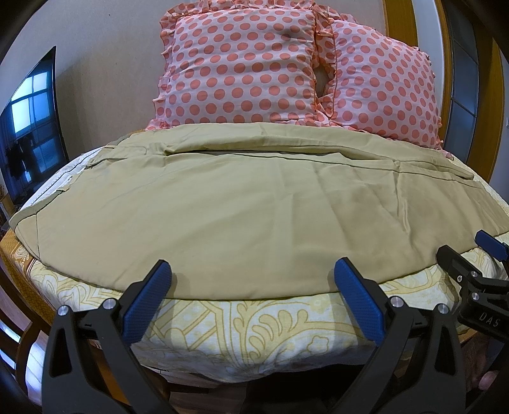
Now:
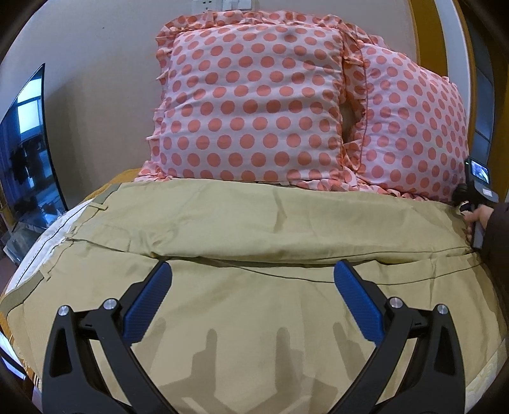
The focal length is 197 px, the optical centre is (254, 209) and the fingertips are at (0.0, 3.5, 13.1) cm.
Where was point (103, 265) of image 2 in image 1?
[124, 165]
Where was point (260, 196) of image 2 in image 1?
[248, 126]
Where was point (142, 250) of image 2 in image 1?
[157, 152]
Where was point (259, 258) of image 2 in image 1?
[247, 145]
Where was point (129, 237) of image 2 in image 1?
[145, 148]
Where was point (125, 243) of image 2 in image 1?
[142, 152]
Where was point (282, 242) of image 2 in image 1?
[263, 136]
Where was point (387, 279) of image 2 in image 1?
[352, 163]
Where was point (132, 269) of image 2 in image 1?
[148, 162]
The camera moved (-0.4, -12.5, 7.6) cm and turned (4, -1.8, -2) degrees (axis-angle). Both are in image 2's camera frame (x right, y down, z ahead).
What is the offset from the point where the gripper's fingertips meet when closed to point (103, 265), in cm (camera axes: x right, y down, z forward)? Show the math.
Match in image 1: (124, 165)
Lens distortion: too large to triangulate
Depth: about 18.3 cm
Right of the camera: about -18.6 cm
Down from the camera: about 6.9 cm
From the fingertips = (right, down, depth) - fingertips = (-18.6, 6.9, 18.3) - (0.0, 3.5, 13.1) = (-18.6, 3.4, 5.2) cm
Between the fingers? no
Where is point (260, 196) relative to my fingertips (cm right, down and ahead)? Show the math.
Match in image 1: (248, 126)
Lens distortion: too large to triangulate
Depth: about 32.7 cm
Right of the camera = (x - centre x) * depth / focal length = (260 - 254) * 32.7 / 197 = 1.0 cm
Down from the camera = (y - centre y) * depth / focal length = (196 - 209) * 32.7 / 197 = -2.2 cm
From the fingertips = (right, down, depth) - fingertips = (1.0, -2.2, 32.7) - (0.0, 3.5, 13.1) = (1.0, -5.7, 19.6) cm
Between the fingers? no
